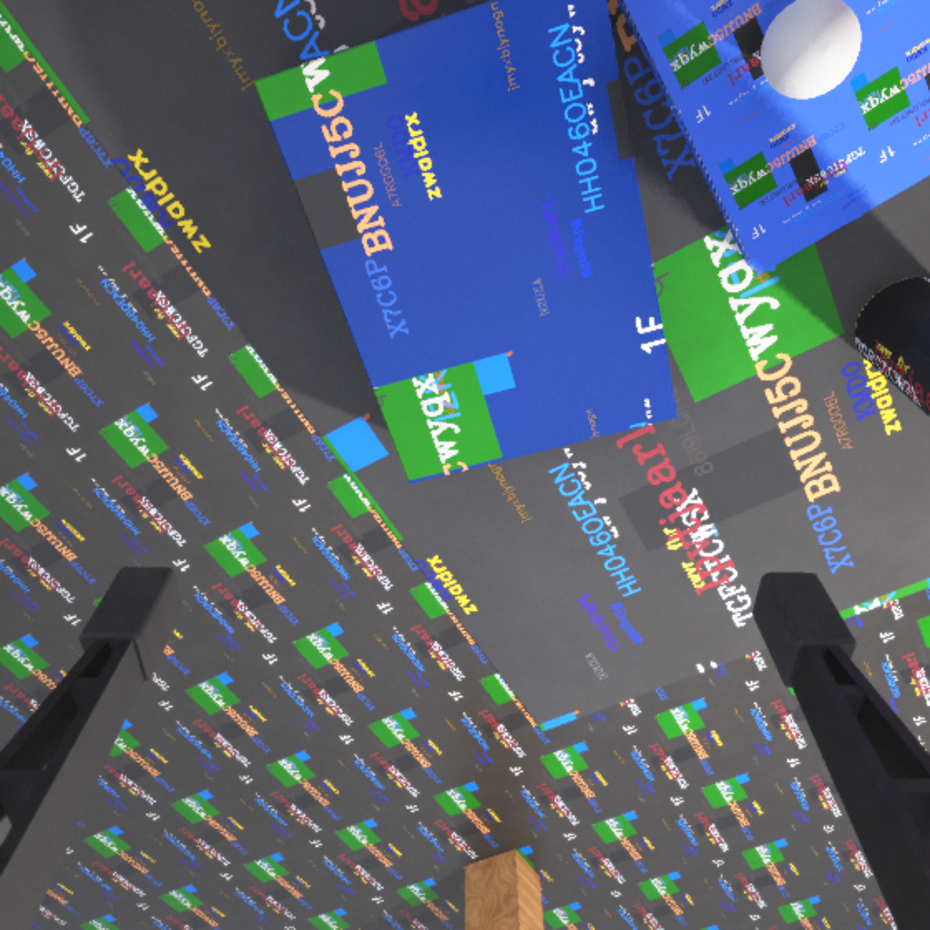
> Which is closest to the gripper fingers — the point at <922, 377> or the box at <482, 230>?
The box at <482, 230>
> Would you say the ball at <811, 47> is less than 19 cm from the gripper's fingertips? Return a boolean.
False
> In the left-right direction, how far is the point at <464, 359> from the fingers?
Left by 0.3 cm
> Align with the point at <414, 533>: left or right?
Left
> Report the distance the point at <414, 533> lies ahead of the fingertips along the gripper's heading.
32.3 cm
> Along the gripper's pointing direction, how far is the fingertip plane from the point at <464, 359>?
27.4 cm
